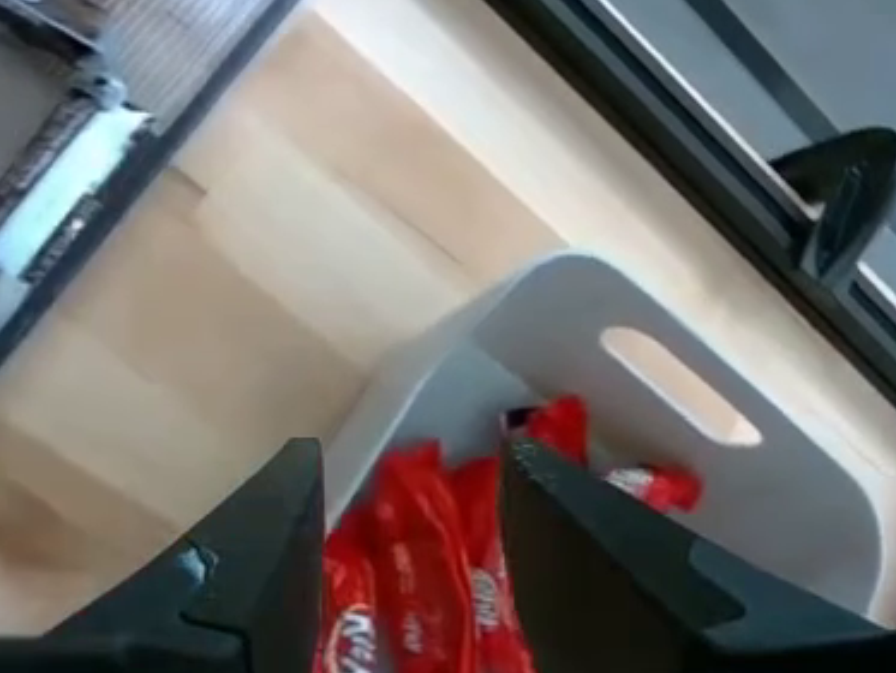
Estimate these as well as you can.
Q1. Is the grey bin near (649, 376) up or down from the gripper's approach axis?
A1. Down

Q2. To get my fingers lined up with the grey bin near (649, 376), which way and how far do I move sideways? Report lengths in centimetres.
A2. Right: 7.7 cm

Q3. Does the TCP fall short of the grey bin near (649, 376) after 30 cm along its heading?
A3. No

